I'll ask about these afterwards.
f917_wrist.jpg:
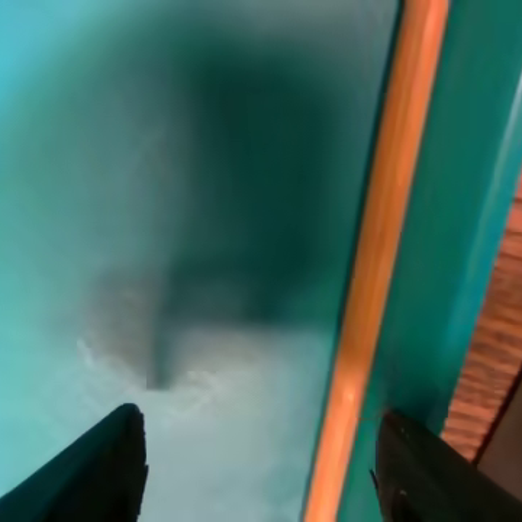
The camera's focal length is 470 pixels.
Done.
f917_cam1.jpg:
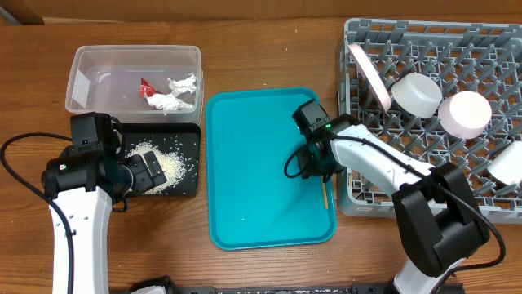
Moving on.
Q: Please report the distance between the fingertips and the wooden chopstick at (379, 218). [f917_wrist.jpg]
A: about 0.049 m
